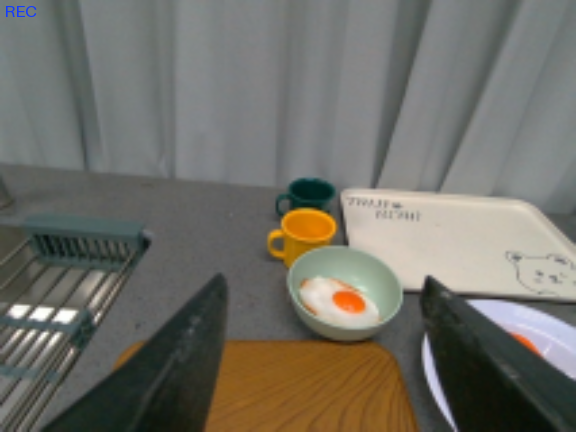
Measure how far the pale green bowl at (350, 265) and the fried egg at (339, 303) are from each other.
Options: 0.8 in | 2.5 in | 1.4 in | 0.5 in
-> 2.5 in
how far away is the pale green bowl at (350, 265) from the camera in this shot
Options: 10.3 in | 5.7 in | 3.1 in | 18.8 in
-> 18.8 in
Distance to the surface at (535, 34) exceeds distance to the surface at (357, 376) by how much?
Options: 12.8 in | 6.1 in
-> 6.1 in
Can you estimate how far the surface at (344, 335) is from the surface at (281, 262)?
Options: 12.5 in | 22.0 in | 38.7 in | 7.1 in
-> 7.1 in
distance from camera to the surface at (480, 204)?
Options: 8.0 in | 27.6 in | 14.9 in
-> 27.6 in
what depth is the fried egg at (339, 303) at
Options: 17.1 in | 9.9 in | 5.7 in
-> 17.1 in
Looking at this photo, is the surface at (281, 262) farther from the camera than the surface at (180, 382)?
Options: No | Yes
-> Yes
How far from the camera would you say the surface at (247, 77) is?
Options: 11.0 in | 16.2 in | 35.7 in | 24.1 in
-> 24.1 in
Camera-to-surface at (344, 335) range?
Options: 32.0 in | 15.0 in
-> 15.0 in
